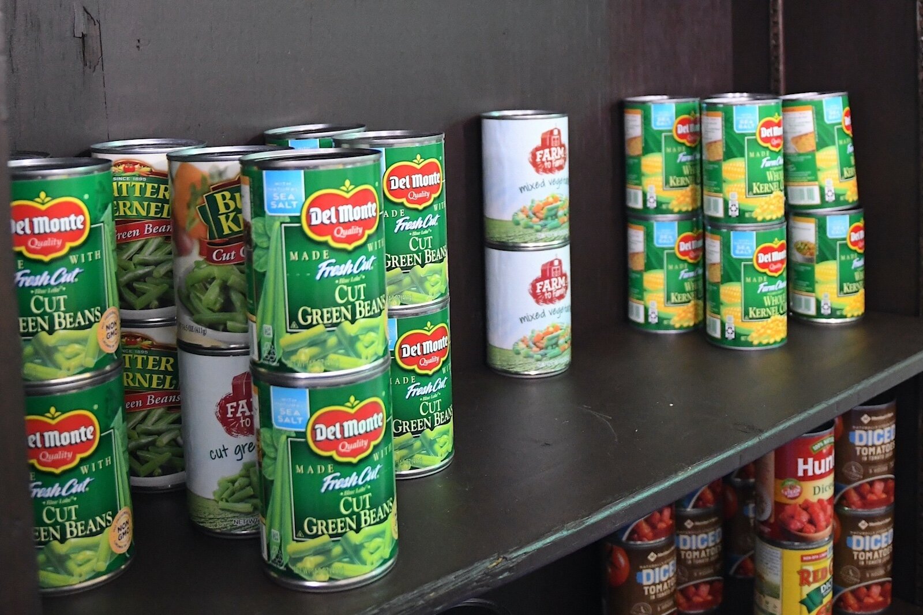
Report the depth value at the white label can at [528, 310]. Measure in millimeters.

around 1272 mm

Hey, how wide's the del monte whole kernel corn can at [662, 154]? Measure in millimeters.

around 68 mm

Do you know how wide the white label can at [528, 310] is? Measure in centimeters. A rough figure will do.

around 7 cm

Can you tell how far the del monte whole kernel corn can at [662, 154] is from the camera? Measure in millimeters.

around 1402 mm

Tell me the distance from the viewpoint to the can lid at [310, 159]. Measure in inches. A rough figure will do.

around 36 in

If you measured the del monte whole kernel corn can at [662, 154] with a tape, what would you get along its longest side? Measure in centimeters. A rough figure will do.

around 11 cm

